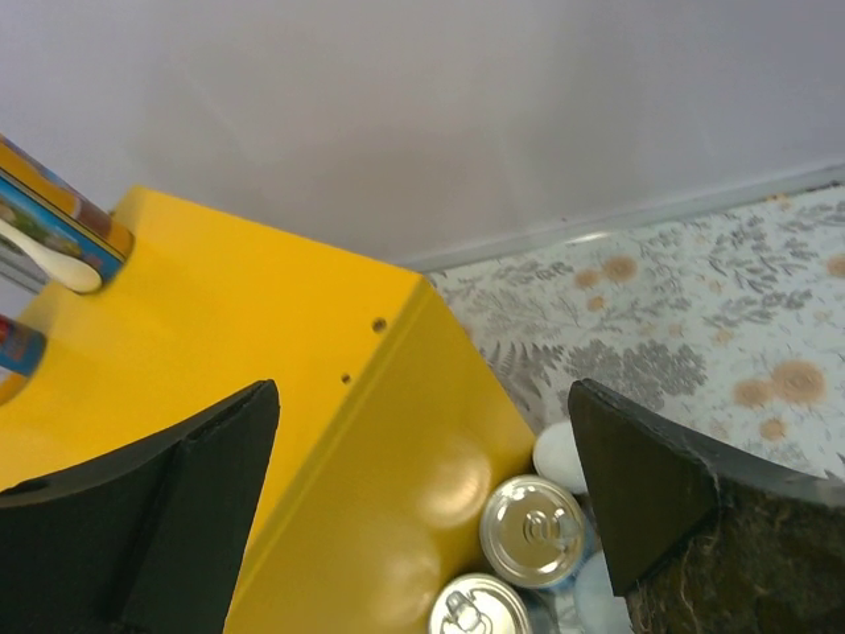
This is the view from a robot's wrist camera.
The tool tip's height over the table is 424mm.
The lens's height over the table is 550mm.
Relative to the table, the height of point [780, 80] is 133mm.
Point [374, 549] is 246mm above the table.
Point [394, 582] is 196mm above the table.
